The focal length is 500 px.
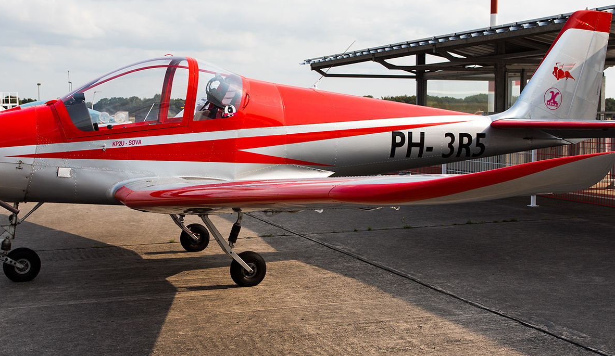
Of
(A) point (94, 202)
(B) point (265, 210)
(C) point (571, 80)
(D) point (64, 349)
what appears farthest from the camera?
(C) point (571, 80)

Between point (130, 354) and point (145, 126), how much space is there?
6.69 feet

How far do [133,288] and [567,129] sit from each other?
5.35 metres

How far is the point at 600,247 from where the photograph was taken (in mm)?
6129

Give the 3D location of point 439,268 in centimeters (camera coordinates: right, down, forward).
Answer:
(131, 91, 519)

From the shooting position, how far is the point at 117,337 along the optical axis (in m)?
3.36

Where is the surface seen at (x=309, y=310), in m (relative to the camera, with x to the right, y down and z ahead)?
(0.01, 1.05, 3.98)

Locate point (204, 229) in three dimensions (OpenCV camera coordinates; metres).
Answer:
(-1.27, 0.63, 6.07)

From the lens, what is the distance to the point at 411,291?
14.7 feet

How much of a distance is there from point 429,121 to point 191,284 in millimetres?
3101

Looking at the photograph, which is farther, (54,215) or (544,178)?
(54,215)

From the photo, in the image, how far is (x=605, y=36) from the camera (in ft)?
24.0

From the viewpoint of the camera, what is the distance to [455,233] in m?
6.92

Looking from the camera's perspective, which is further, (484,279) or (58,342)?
(484,279)

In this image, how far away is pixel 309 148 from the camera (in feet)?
16.2

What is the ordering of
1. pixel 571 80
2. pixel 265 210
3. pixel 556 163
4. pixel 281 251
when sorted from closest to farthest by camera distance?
pixel 556 163, pixel 265 210, pixel 281 251, pixel 571 80

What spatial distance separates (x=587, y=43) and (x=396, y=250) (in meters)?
4.03

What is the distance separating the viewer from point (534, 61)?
12.9 m

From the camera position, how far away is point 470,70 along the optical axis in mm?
14274

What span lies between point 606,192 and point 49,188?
31.4ft

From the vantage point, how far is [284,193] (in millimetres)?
3159

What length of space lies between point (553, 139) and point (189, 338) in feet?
17.2

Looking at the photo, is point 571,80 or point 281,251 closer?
point 281,251
